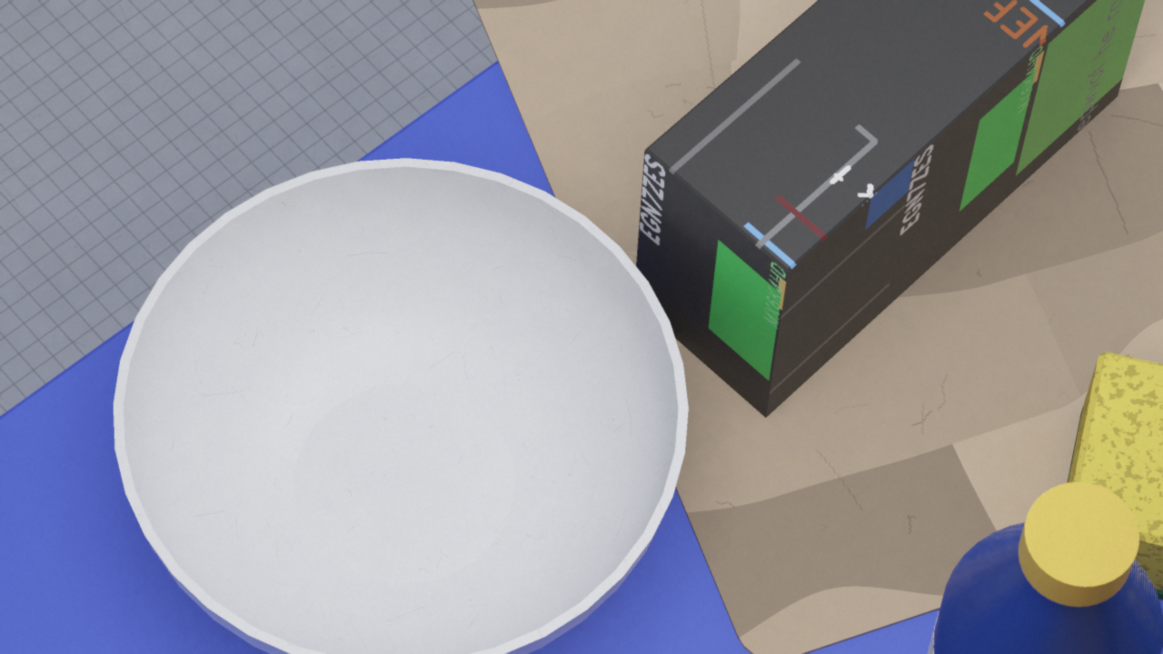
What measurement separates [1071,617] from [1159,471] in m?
0.171

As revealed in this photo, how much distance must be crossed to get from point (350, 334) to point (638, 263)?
95mm

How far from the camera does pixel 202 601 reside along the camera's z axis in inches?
44.00

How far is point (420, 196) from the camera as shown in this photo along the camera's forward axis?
120.0cm

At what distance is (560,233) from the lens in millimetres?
1191

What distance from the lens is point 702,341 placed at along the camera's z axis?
1209 millimetres

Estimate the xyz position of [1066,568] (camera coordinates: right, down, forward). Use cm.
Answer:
(12.6, 6.3, 98.3)

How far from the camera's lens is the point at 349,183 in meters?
1.192

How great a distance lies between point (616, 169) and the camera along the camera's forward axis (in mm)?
1254

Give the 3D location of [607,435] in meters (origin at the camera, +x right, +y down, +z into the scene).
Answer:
(0.008, 0.034, 1.190)

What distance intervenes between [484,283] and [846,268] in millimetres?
121

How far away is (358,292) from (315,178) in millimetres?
46

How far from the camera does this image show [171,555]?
3.689ft

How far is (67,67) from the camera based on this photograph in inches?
80.83

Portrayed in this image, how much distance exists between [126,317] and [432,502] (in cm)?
81.4

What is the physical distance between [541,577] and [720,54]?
207mm

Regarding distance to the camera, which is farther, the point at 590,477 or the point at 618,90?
the point at 618,90

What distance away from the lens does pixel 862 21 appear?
116.7cm

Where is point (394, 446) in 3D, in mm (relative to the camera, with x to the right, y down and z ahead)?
(-59, 38, 1202)
